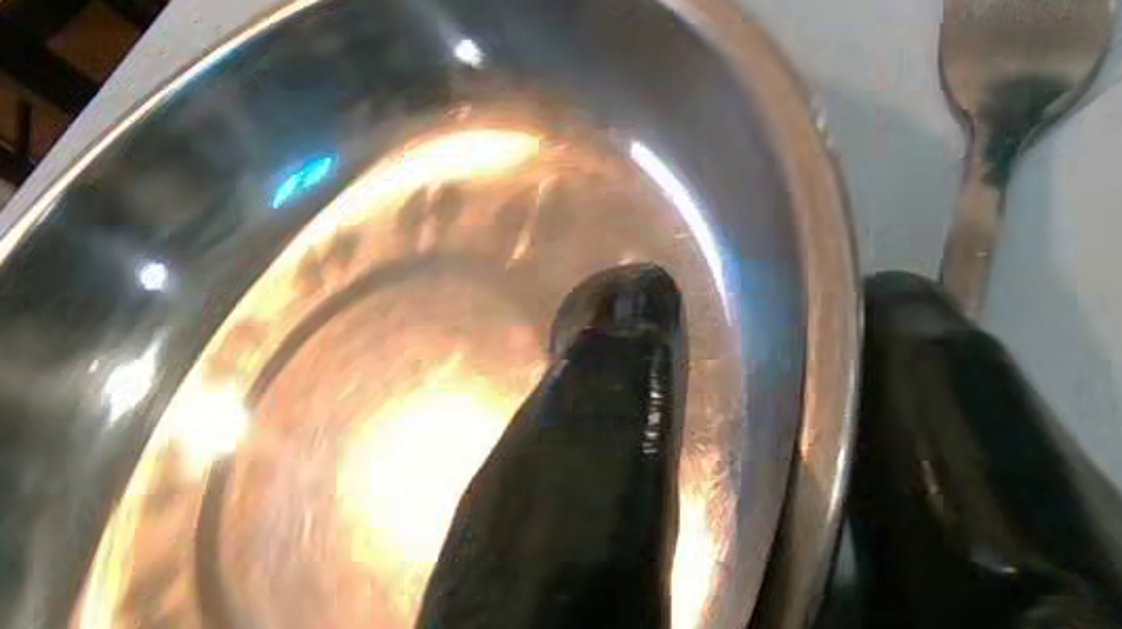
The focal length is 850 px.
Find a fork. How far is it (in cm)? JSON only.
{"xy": [1026, 32], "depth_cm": 11.9}
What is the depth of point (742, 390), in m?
0.118
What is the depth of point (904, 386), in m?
0.075
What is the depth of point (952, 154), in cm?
11.9
